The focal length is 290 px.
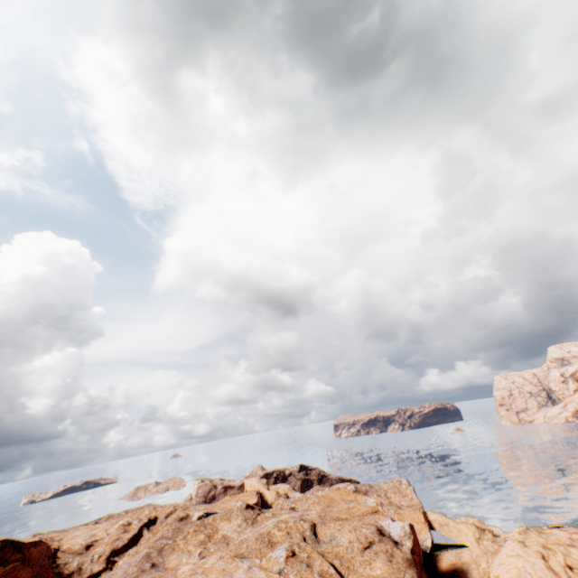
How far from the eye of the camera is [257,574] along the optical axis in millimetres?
30875

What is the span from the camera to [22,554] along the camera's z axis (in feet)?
120

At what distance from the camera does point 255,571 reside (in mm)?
31500

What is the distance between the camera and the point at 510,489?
73.7 metres

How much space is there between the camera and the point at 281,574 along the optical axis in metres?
30.6

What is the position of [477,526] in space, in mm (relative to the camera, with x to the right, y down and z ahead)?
(31682, 40040, 48625)

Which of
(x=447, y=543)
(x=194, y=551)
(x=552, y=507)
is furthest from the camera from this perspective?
(x=552, y=507)

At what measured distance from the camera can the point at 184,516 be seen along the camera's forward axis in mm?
54969

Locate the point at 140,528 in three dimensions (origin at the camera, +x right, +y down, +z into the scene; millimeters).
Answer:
(-28611, 46177, 55656)

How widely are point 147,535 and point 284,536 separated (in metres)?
35.5

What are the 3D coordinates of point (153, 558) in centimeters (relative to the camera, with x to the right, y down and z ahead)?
(-1818, 3629, 3891)

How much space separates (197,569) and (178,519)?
24.9 meters

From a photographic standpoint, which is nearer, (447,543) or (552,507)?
(447,543)

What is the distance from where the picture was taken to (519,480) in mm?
78875

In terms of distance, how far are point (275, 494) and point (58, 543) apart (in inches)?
1768

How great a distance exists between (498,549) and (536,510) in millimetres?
39798

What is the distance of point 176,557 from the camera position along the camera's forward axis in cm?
3947

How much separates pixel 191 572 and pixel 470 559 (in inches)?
1318

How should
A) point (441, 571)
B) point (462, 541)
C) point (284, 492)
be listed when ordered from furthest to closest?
point (284, 492) → point (462, 541) → point (441, 571)

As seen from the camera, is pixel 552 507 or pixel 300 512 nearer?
pixel 300 512

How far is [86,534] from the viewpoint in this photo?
57.2 meters

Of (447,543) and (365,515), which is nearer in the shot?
(365,515)

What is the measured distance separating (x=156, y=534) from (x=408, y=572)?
4862 centimetres
